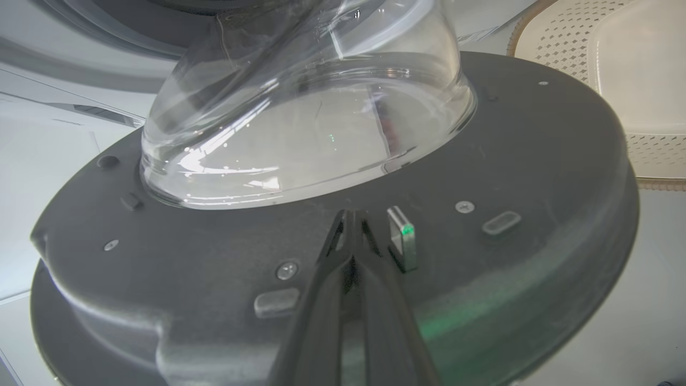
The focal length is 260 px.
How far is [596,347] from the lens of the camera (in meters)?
0.385

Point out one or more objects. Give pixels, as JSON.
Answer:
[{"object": "metal latch", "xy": [403, 244]}, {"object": "glass bowl", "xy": [300, 108]}]

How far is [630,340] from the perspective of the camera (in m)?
0.359

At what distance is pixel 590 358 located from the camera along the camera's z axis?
1.264 feet

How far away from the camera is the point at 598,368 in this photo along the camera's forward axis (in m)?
0.375

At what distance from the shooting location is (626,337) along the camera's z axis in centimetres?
36.2

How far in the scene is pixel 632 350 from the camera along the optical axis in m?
0.359
